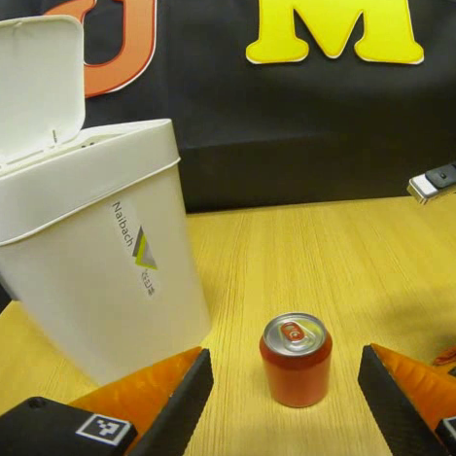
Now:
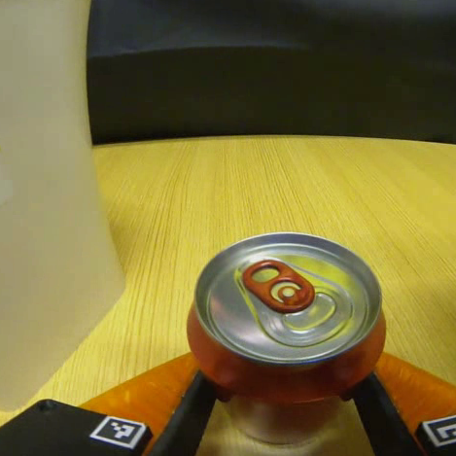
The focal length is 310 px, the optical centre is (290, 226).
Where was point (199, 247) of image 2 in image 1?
[257, 302]
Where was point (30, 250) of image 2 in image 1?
[166, 313]
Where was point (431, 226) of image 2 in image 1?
[422, 280]
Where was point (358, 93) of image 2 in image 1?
[376, 164]
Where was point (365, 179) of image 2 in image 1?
[379, 242]
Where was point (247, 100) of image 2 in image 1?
[288, 178]
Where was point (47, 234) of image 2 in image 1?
[174, 305]
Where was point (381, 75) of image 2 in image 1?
[394, 146]
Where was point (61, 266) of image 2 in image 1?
[180, 320]
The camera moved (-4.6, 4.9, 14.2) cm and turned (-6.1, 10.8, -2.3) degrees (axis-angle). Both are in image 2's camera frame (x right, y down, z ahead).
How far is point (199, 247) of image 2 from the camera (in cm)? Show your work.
In image 1: (257, 302)
Lens distortion: too large to triangulate
Depth by eye ≈ 26.0 cm
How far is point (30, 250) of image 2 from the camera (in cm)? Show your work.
In image 1: (166, 313)
Lens distortion: too large to triangulate
Depth by eye ≈ 11.2 cm
